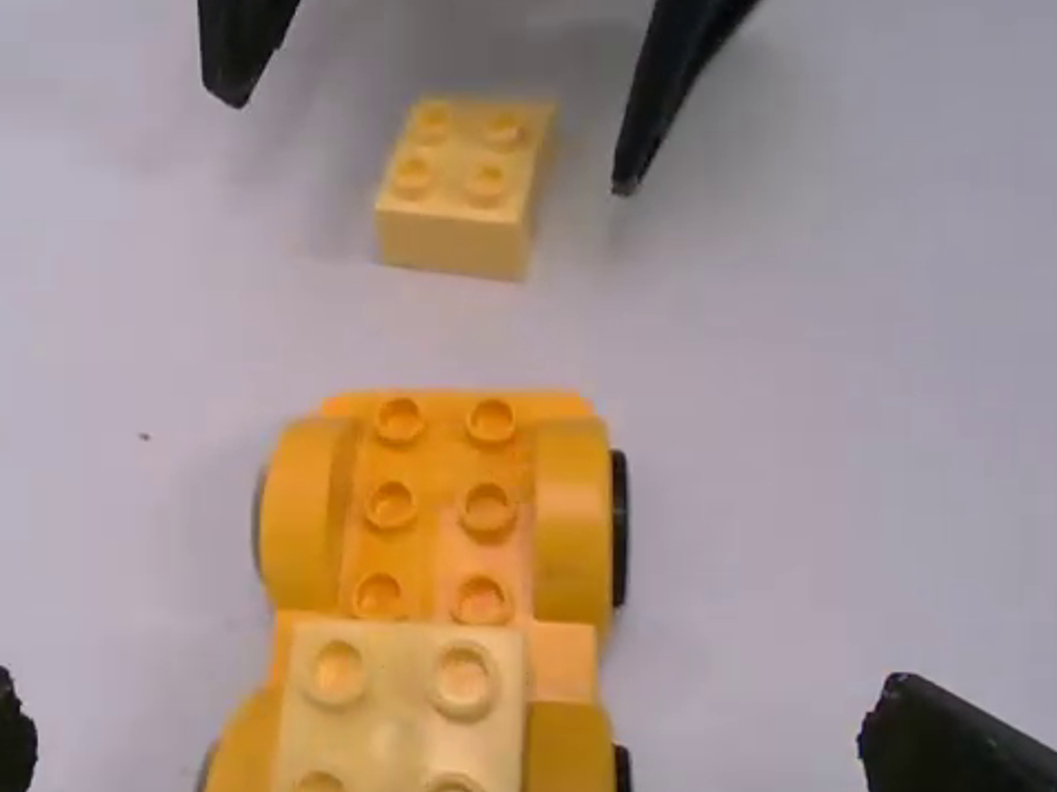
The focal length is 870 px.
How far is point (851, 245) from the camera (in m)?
0.19
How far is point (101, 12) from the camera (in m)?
0.27
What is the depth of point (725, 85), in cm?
21.7
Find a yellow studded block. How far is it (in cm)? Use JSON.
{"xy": [467, 165], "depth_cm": 18.5}
